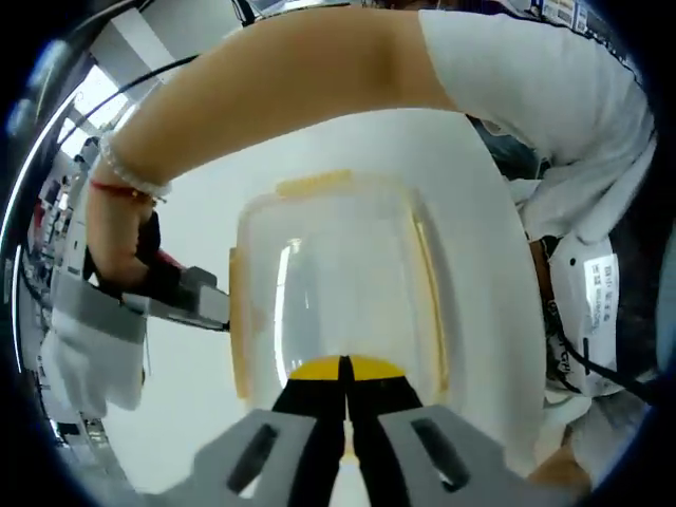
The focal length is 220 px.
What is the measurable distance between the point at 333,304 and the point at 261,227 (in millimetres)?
124

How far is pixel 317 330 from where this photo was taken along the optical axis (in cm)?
20.7

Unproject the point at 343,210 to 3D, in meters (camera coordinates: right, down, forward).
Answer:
(0.001, -0.046, 0.241)

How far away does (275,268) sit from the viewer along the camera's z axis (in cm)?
23.2

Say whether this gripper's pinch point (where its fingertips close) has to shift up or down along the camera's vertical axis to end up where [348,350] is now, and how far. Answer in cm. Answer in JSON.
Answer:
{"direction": "down", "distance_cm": 4.1}

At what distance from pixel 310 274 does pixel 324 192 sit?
0.316 ft

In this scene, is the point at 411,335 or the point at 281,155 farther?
the point at 281,155

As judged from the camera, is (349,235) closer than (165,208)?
Yes

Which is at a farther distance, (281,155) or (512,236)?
(281,155)

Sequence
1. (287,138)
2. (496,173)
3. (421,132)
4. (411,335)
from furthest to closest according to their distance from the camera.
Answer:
(287,138)
(421,132)
(496,173)
(411,335)

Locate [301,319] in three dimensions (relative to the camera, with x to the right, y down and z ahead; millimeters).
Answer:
(-41, 67, 212)

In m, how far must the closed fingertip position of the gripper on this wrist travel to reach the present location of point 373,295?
0.091

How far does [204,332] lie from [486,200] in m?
0.385

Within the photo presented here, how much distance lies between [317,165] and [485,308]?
260 mm

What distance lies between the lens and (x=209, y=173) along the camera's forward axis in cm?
31.7

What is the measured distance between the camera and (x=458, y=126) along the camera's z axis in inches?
10.14

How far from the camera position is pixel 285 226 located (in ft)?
0.803

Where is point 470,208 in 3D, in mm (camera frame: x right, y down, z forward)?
(145, -50, 220)

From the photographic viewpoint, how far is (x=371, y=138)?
0.272 meters

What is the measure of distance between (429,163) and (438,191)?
43mm

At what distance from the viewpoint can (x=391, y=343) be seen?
0.193 meters

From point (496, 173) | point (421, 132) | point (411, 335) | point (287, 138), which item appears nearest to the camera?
point (411, 335)

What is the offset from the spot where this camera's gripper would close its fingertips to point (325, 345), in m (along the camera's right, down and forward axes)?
(-0.014, 0.039, 0.076)

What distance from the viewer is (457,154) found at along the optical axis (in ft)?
0.797

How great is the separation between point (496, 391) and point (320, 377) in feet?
0.675

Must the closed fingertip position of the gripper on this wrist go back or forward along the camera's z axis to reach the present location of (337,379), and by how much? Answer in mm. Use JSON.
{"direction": "back", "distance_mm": 40}

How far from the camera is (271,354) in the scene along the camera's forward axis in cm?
20.5
